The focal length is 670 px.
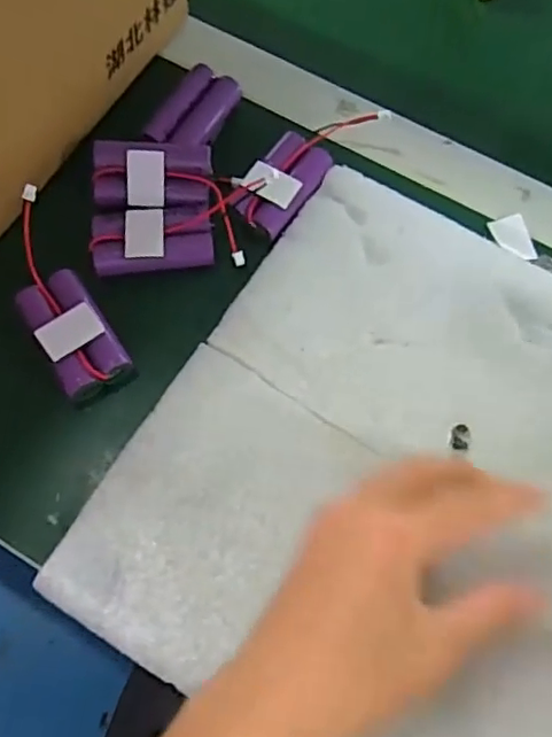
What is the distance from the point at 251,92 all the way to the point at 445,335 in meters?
0.203

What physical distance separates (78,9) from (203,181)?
0.349 ft

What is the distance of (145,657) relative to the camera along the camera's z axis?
11.59 inches

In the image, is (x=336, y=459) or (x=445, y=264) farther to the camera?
(x=445, y=264)

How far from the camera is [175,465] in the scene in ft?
1.057

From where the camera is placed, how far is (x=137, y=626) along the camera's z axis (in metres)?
0.299

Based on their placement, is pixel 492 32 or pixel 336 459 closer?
pixel 336 459

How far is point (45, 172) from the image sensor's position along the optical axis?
0.383 metres

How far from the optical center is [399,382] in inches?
13.83

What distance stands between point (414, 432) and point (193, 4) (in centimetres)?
35.5

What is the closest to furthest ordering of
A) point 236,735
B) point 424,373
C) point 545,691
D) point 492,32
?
point 236,735, point 545,691, point 424,373, point 492,32

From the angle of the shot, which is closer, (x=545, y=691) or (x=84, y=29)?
(x=545, y=691)

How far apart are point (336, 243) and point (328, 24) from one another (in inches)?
9.37

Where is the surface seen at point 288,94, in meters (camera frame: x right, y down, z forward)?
(0.008, -0.177, 0.431)

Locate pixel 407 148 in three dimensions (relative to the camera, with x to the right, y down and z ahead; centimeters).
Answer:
(8.1, -13.5, 41.0)

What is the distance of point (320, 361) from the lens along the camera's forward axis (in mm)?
348

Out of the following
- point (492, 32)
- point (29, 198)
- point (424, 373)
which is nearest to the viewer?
point (29, 198)

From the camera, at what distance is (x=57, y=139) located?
376 mm

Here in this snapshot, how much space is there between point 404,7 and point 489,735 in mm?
487

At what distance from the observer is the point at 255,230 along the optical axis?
37.5cm

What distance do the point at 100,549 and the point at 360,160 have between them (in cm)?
26.7

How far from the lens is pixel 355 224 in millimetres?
381

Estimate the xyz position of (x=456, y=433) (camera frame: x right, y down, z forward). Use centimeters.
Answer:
(9.2, 3.3, 34.4)
